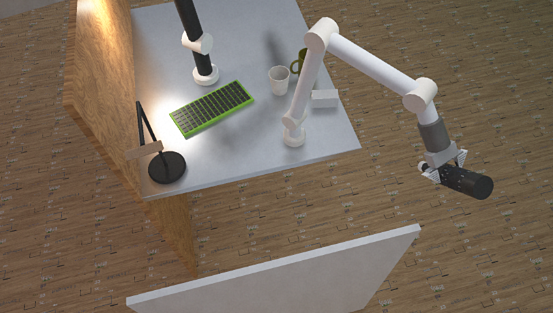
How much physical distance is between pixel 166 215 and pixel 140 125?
26.13 inches

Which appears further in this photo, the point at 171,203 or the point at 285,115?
the point at 171,203

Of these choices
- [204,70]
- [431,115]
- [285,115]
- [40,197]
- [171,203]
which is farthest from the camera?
[40,197]

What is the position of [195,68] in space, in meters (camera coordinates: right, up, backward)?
(-0.322, 0.350, -1.540)

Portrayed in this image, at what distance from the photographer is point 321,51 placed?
0.93 metres

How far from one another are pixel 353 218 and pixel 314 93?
0.98 meters

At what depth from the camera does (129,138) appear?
1280 mm

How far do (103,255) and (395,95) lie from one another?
207.2 centimetres

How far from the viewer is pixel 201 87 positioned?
1533mm

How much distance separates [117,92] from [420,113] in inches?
36.63

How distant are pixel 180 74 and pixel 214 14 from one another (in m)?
0.40

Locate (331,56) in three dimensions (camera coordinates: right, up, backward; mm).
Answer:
(410, 745, -2870)

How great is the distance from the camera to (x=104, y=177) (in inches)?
93.06

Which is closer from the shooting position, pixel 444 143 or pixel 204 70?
pixel 444 143

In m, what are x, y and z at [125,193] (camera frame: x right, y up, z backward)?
(-0.898, -0.223, -2.294)

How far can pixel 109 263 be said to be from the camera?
2066mm

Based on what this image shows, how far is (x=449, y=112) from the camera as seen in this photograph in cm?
254.6

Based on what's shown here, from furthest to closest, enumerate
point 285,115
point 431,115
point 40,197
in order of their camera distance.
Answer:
1. point 40,197
2. point 285,115
3. point 431,115

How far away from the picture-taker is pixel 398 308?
6.221ft

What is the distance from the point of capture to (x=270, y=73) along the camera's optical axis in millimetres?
1448

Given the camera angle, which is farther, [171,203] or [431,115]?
[171,203]

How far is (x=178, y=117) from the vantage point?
4.695ft

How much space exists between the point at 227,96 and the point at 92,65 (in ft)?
1.72
